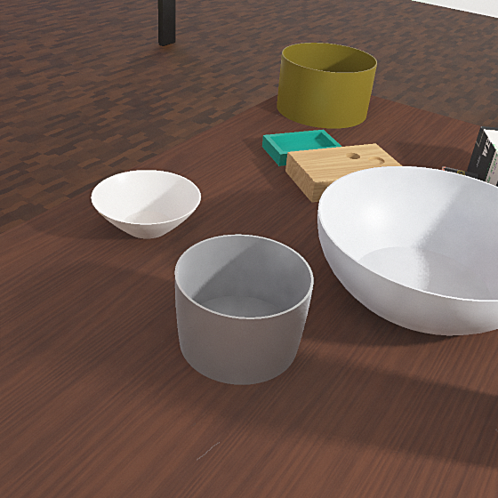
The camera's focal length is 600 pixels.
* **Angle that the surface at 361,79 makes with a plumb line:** 0°
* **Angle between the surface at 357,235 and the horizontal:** 47°
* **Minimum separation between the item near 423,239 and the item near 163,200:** 12.7 centimeters
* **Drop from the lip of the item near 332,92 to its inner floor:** 8.0 centimeters
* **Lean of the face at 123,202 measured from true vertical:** 43°
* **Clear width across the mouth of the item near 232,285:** 10.5 centimeters
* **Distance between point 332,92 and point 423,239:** 31.7 centimeters
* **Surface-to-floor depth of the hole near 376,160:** 0.3 centimeters
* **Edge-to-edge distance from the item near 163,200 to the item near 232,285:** 8.7 centimeters
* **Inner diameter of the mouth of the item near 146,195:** 11.0 centimeters
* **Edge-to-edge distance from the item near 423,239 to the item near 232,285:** 3.3 centimeters
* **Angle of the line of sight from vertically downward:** 55°
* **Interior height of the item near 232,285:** 6.4 centimeters
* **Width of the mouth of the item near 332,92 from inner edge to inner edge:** 14.2 centimeters
